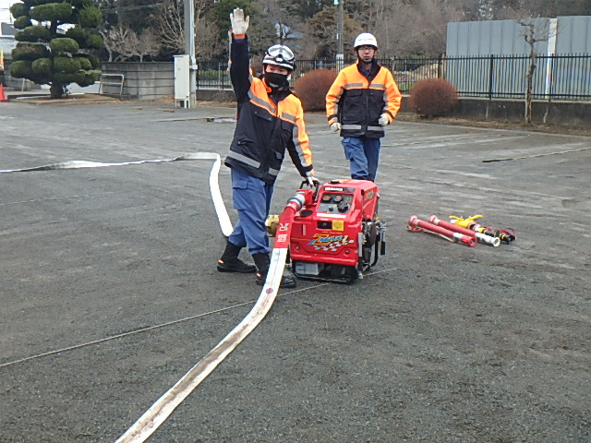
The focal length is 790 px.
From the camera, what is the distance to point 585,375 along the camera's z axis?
4.54 meters

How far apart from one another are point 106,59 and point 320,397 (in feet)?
186

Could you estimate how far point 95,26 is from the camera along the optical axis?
36812 mm

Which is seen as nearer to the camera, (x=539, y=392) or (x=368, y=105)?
(x=539, y=392)

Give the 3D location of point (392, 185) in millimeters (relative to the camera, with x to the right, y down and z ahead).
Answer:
(1421, -532, 11477)

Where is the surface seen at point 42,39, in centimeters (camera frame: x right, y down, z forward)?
(-1166, -842, 3634)

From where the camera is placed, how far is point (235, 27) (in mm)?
5914

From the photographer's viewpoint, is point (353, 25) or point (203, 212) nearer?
point (203, 212)

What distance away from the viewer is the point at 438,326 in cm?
535

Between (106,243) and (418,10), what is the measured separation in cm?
5062

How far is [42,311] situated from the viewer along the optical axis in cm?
568

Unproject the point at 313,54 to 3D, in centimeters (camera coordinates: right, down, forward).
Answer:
(99, -920, 4344)

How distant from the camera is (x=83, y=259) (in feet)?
23.6

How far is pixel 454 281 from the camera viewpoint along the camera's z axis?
6445mm

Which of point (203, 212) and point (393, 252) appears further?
point (203, 212)

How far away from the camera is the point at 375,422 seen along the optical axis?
12.9 ft

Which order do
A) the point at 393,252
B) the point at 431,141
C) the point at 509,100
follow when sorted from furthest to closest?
the point at 509,100, the point at 431,141, the point at 393,252

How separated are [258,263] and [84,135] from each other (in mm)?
14536

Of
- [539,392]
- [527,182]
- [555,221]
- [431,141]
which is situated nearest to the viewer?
[539,392]

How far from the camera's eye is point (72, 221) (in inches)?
348

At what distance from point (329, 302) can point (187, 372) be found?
162 centimetres

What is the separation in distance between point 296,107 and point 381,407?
306cm

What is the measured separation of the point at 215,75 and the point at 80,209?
26.4 metres
